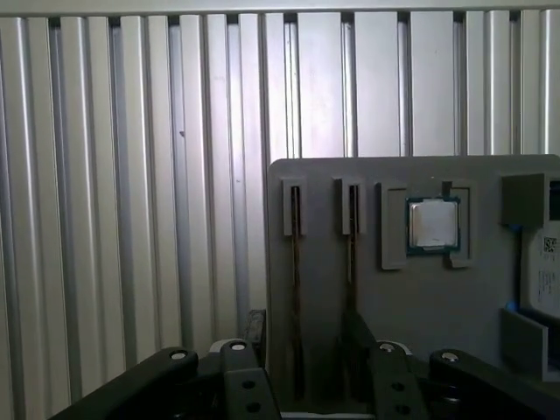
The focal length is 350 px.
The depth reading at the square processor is 224 mm.
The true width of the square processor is 34 mm.
